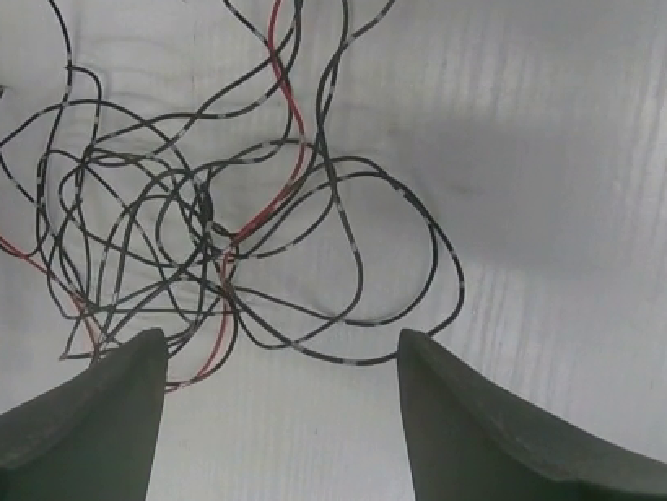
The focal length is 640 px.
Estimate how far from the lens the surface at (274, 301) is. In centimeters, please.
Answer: 24.3 cm
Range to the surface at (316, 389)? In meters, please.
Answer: 0.247 m
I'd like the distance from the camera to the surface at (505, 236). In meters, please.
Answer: 0.209 m
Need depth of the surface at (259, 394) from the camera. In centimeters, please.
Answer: 25.6 cm
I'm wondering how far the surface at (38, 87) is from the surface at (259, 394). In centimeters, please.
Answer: 15.5 cm
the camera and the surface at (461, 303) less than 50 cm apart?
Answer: yes
